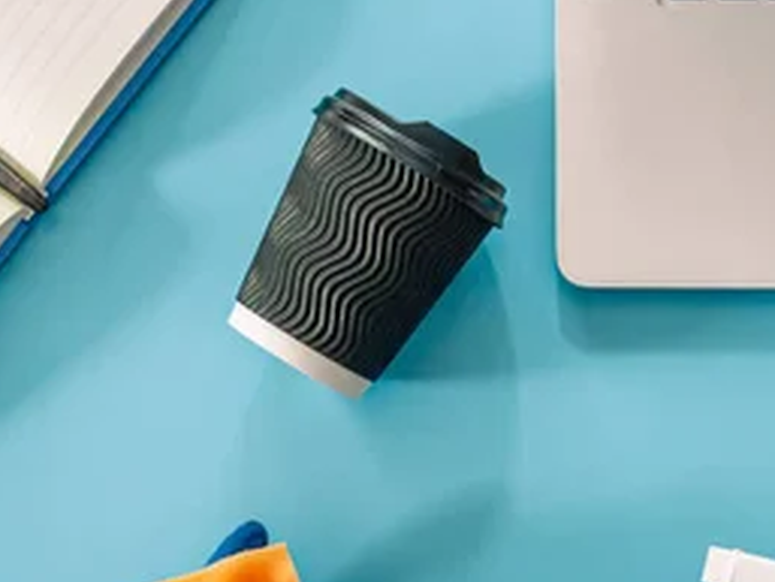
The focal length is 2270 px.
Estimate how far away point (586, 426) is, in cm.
88.4
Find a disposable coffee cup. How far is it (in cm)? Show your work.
Location: (363, 242)
Endpoints: (291, 363), (435, 128)
Size in the image = √((435 − 291)² + (363 − 128)²) = 276 px
Actual size ≈ 10.0 cm
Depth = focal length × actual size / size in the image = 2270 × 10.0 / 276 = 82.2 cm
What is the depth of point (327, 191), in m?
0.817
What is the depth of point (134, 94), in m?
0.876
